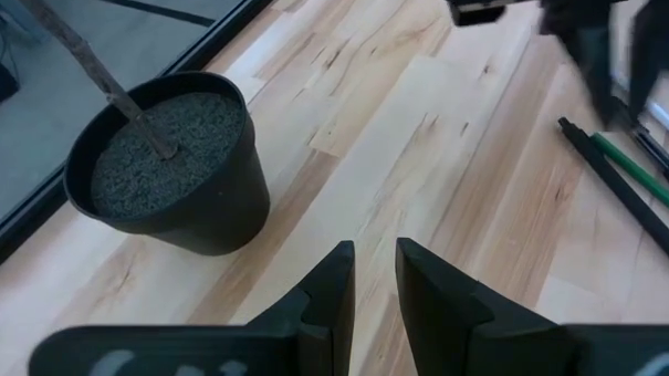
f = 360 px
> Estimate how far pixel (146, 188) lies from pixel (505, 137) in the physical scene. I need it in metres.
0.274m
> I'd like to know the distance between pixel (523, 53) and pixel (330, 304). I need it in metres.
0.368m
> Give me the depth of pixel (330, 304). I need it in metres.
0.065m
